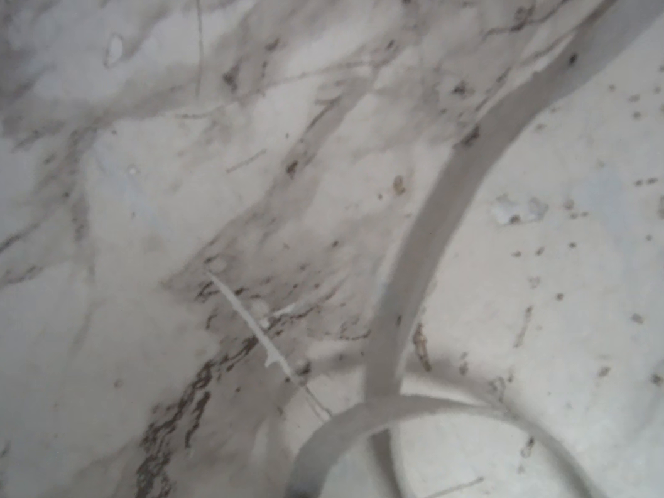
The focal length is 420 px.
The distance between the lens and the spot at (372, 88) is 9.9 cm.
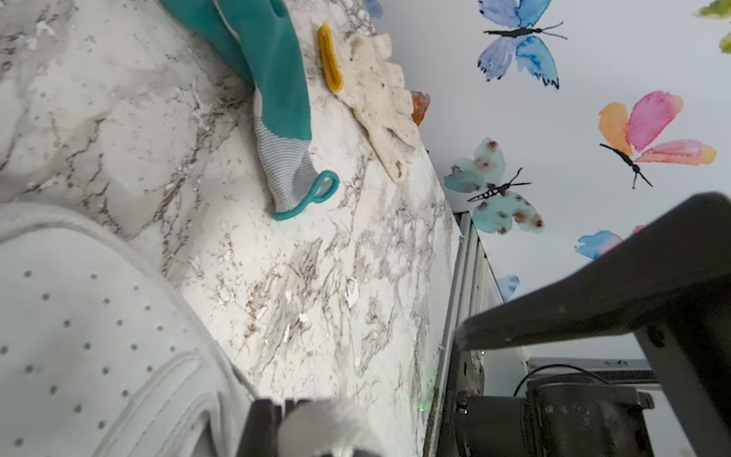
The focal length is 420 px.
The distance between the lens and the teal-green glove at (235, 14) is 22.8 cm.
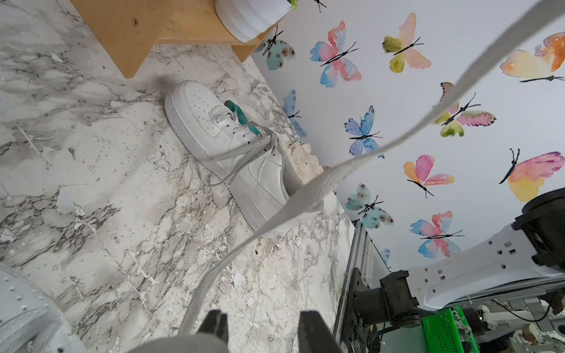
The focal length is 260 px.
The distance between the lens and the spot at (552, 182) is 65.4 cm.
